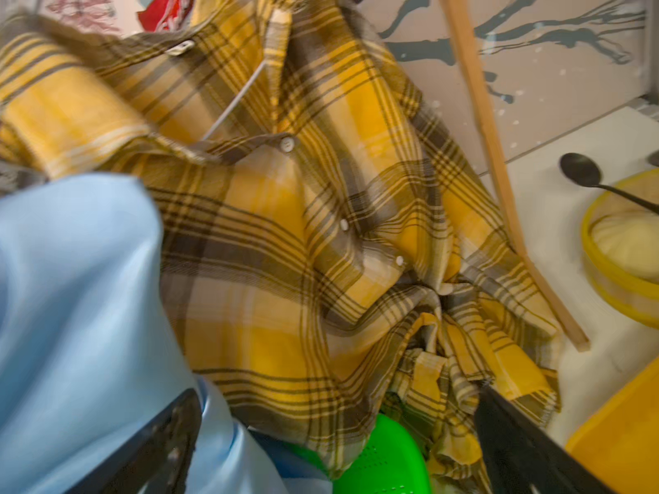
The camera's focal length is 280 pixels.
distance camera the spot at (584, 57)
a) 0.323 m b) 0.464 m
b
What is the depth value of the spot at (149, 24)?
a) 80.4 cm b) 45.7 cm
b
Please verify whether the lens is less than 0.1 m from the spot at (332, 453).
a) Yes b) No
b
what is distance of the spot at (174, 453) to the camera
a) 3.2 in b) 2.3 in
a
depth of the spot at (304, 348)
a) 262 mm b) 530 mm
a
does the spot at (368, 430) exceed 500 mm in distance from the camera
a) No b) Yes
a
